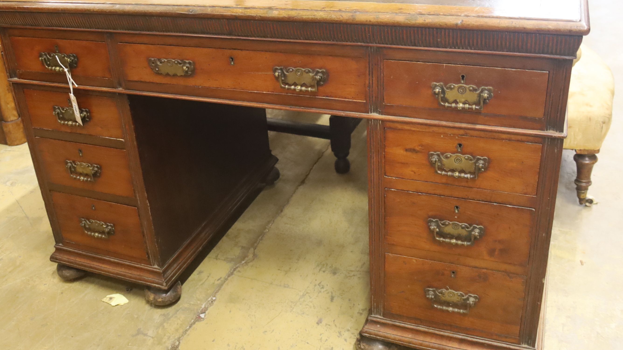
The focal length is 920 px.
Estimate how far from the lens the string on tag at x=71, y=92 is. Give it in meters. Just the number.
2.063
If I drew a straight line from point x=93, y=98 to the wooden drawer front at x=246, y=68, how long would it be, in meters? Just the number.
0.408
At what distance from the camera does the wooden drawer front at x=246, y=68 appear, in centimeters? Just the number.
188.0
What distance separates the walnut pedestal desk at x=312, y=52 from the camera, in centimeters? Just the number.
181.5
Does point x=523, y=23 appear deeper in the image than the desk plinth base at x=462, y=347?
no
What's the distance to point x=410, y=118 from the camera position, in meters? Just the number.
1.793
